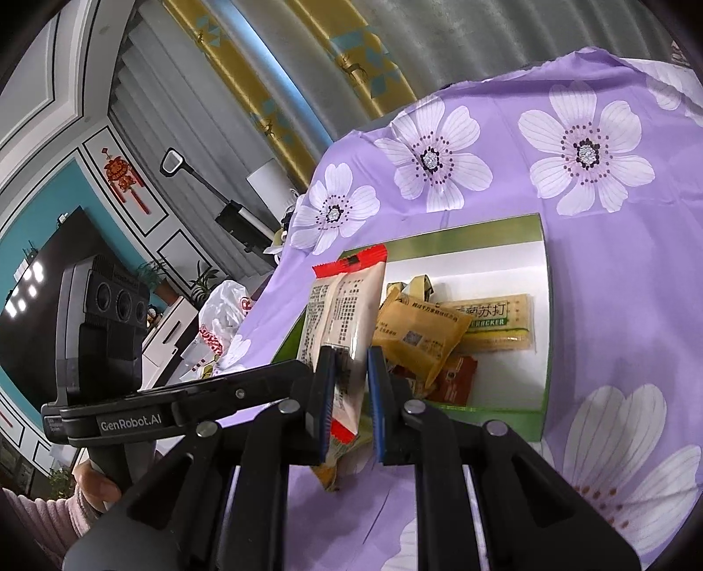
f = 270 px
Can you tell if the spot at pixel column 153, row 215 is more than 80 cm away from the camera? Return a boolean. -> true
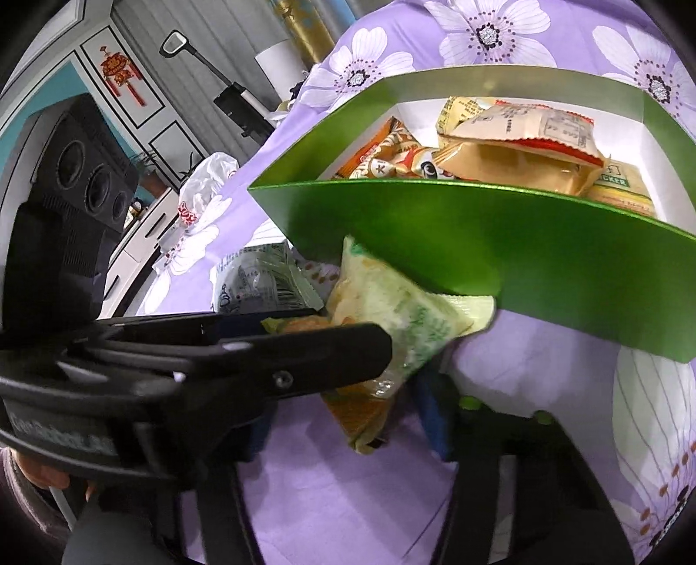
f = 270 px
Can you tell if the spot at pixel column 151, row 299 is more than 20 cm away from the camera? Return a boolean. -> true
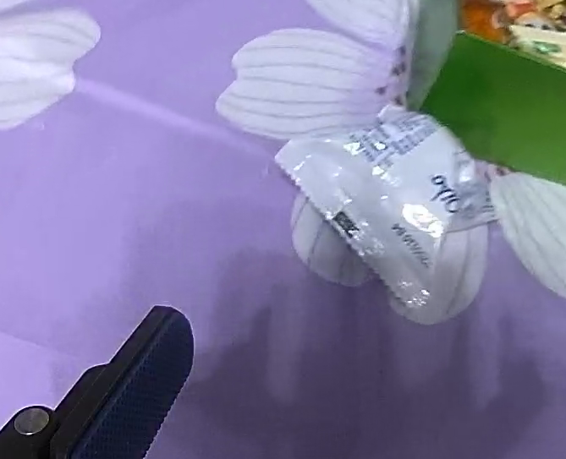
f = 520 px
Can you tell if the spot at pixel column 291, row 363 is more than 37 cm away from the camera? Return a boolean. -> false
